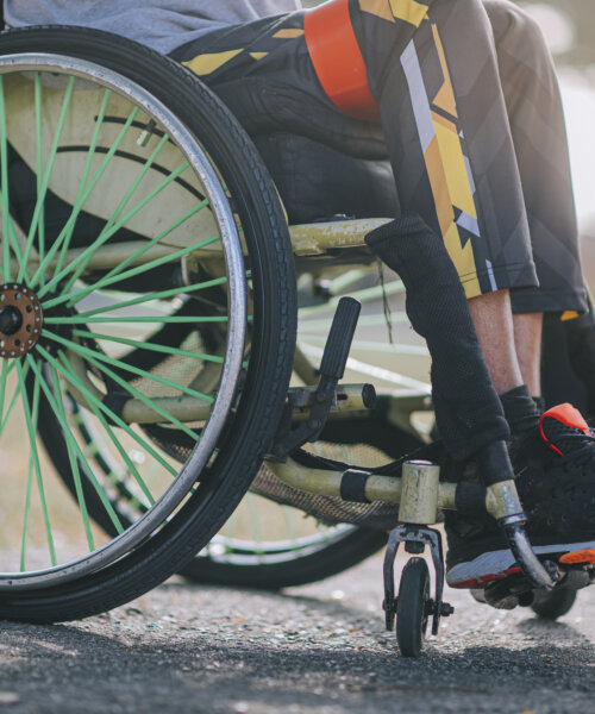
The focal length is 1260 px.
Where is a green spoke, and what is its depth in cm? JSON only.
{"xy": [39, 179], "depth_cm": 139.0}
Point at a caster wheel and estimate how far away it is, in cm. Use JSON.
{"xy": [413, 607], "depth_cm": 122.5}
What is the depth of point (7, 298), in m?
1.368
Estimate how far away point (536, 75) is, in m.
1.440
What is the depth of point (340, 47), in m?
1.321
